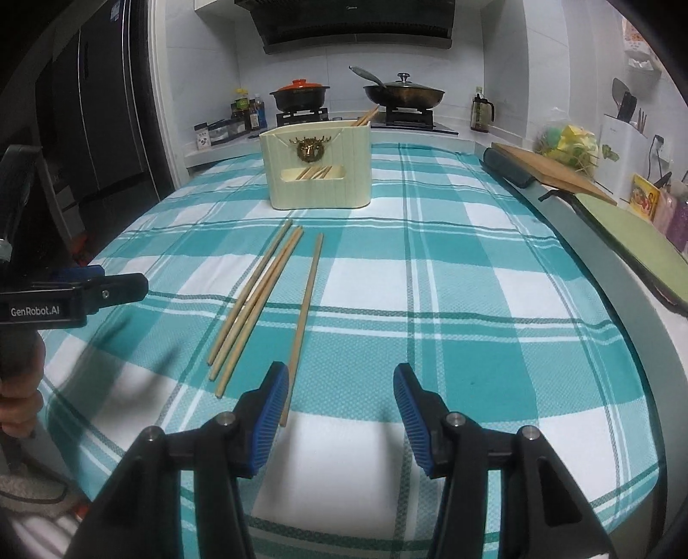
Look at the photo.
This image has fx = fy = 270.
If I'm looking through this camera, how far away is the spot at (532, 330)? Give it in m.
0.189 m
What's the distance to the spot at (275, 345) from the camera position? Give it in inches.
7.9 in
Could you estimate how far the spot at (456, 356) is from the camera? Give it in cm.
18.2 cm
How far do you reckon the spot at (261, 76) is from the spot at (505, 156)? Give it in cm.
126.1 cm
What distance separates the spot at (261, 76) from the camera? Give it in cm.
97.5 cm
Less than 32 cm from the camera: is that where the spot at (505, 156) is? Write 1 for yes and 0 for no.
0
